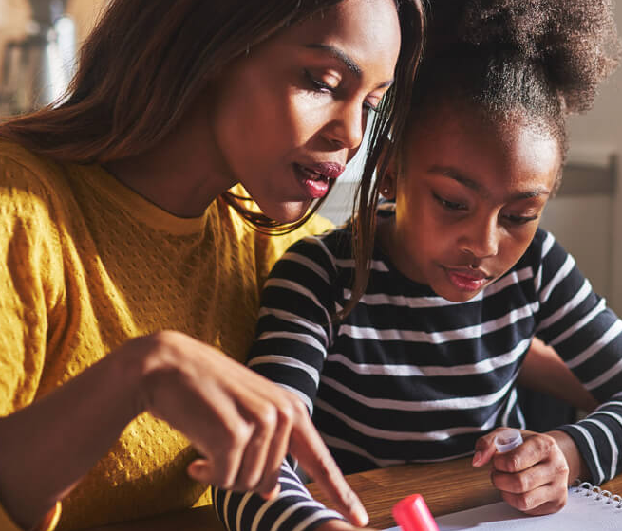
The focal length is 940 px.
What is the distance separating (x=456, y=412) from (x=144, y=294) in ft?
1.20

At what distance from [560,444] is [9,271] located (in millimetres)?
525

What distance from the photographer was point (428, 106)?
37.4 inches

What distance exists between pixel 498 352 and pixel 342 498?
46cm

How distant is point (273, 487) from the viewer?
583 mm

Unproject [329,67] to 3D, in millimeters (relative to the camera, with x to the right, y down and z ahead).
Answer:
(16, -165, 783)

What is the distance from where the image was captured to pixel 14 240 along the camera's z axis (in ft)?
2.41

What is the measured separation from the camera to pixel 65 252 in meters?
0.79

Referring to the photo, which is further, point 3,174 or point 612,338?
point 612,338

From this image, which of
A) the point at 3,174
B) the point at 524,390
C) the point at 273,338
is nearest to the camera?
the point at 3,174

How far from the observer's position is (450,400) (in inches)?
39.6

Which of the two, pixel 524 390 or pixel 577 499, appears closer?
pixel 577 499

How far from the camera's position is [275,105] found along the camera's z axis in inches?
30.9

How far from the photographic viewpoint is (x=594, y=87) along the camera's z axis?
1018 mm

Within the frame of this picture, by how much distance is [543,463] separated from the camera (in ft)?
2.72

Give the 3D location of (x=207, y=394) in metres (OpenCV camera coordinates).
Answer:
(-0.06, 0.08, 0.55)

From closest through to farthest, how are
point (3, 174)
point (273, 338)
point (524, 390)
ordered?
1. point (3, 174)
2. point (273, 338)
3. point (524, 390)

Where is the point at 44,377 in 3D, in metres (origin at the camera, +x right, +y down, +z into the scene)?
(-0.23, 0.10, 0.80)

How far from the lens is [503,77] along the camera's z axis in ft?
3.05

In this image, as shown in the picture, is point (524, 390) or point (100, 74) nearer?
point (100, 74)

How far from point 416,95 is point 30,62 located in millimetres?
3057

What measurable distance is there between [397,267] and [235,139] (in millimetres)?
284

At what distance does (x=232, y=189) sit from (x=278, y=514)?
45 cm
